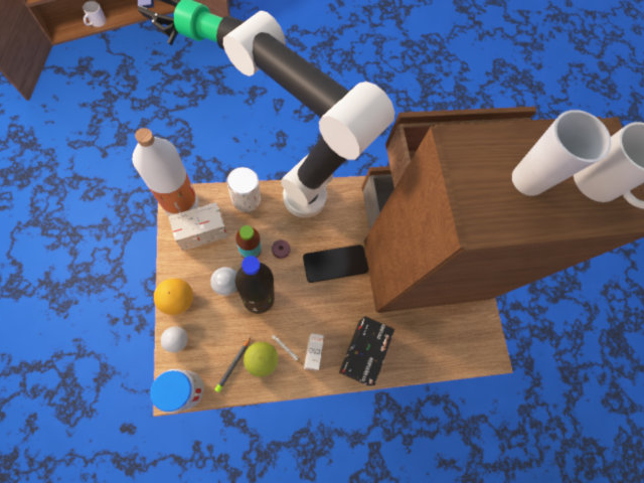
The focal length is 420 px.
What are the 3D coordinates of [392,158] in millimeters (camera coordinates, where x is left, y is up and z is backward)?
(-144, 168, -839)

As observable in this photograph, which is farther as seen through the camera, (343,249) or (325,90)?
(343,249)

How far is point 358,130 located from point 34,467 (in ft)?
5.543

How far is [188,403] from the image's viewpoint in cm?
81.1

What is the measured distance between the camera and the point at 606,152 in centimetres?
47.7

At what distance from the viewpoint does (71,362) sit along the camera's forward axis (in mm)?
1623

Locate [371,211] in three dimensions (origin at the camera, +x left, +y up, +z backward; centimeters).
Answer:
(-12.6, 7.5, -104.2)

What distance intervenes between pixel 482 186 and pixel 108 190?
1747 mm

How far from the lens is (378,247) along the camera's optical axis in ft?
3.091

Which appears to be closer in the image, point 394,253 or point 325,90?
point 325,90

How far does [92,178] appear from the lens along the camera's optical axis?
73.81 inches

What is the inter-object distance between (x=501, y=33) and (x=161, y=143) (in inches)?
91.92

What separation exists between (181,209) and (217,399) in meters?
0.446

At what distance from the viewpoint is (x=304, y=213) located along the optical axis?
3.471 ft

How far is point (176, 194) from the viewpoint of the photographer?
3.048ft

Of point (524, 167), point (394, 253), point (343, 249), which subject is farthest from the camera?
point (343, 249)

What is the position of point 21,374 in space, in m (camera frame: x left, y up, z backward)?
(1.133, -0.503, -1.594)

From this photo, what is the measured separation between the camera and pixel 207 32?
0.860 meters

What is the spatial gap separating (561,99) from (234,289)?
87.73 inches

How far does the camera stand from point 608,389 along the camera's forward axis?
178.7 centimetres

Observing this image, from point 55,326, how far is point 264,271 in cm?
130.0

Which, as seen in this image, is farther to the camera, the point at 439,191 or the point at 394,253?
the point at 394,253

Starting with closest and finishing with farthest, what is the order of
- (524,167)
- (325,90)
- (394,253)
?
(524,167)
(325,90)
(394,253)
